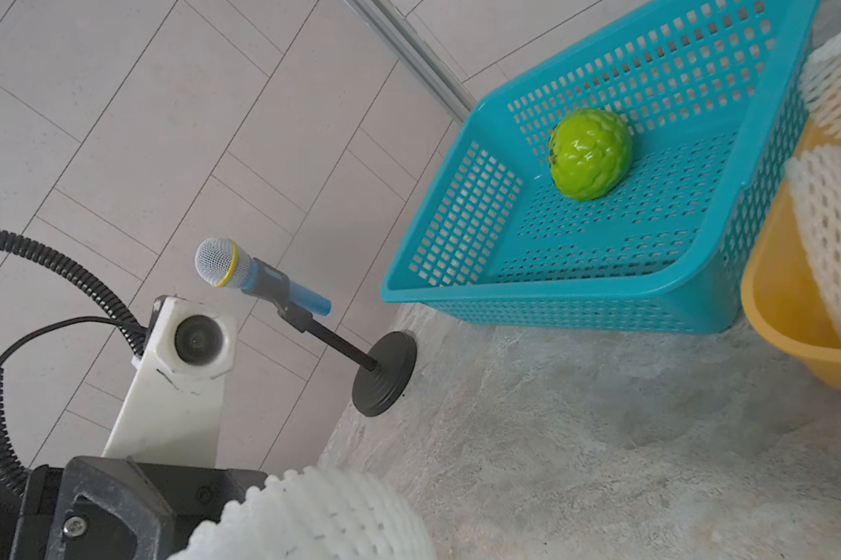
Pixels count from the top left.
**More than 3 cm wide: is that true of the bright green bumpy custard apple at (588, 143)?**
Yes

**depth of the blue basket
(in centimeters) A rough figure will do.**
58 cm

